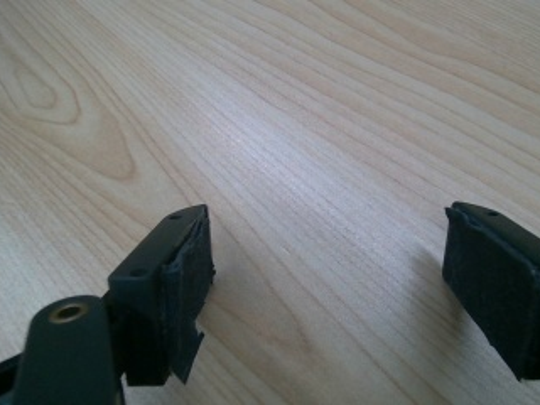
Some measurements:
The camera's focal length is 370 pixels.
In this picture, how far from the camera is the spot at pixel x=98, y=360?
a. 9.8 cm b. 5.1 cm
b. 5.1 cm
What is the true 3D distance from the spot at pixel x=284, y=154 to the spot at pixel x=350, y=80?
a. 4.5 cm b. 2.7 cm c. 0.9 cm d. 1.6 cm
a. 4.5 cm
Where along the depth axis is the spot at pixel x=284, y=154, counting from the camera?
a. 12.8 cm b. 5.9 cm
a. 12.8 cm
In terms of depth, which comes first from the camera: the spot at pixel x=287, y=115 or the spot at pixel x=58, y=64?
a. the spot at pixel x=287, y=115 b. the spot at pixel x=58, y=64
a. the spot at pixel x=287, y=115
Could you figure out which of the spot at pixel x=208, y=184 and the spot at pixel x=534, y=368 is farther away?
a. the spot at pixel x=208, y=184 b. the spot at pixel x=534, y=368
a. the spot at pixel x=208, y=184
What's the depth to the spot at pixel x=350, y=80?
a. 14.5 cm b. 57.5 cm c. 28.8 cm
a. 14.5 cm
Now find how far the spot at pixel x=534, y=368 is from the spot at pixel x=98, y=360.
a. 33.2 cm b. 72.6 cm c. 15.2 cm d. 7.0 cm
d. 7.0 cm
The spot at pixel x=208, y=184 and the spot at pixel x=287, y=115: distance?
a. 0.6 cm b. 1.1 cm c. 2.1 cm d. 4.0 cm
d. 4.0 cm
